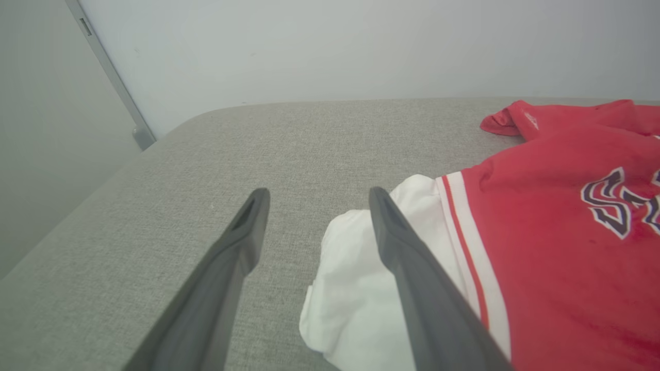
### what is distance of point 165,77 to the camera
Give it in millimeters. No need to be exact. Just the number.
632

### What's the additional depth of point 223,135 compared with point 530,189? Give it in millimeters. No need to be exact. Just the number.
167

### Can you see whether point 154,264 or point 467,232 is farther from the camera?
point 154,264

### Measure the straight-line distance from point 223,135 to point 530,189. Give it in millimeters. No need to be exact. Just the number.
344

### Estimate the distance from the camera to point 388,280. Give it in millimeters. No need to be exact. Just the number.
156

